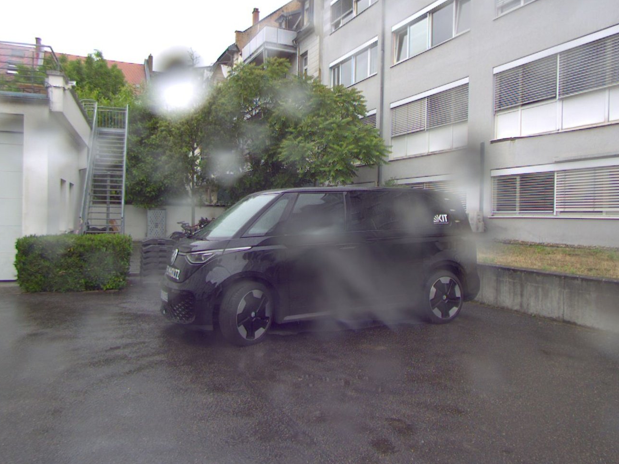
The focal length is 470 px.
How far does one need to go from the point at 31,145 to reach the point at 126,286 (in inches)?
153

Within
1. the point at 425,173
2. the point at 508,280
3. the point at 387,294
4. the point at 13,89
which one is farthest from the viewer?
the point at 425,173

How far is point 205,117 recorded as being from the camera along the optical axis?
59.4 feet

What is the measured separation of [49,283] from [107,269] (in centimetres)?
104

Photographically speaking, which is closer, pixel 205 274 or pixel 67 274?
pixel 205 274

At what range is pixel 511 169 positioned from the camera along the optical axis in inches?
569

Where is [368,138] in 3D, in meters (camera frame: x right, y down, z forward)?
(2.14, -3.32, 17.41)

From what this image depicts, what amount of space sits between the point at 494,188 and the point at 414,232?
1070 centimetres

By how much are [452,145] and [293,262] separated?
40.8ft

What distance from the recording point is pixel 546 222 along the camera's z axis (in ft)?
44.2

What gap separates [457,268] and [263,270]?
10.3 feet

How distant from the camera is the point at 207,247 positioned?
5596 millimetres

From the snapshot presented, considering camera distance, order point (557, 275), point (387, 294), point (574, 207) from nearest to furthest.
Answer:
point (387, 294)
point (557, 275)
point (574, 207)

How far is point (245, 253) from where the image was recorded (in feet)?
18.2

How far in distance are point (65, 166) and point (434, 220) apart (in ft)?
35.8

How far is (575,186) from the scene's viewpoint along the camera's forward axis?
12.9 metres

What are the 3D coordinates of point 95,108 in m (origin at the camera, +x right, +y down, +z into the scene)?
(-9.77, -5.39, 20.61)

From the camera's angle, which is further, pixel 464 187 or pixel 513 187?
pixel 464 187

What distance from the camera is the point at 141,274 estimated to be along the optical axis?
368 inches

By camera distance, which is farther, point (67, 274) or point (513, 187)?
point (513, 187)

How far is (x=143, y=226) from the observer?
21.5 meters

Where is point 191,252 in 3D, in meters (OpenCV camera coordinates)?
(-1.45, 0.24, 5.71)

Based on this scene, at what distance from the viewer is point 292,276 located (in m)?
5.89
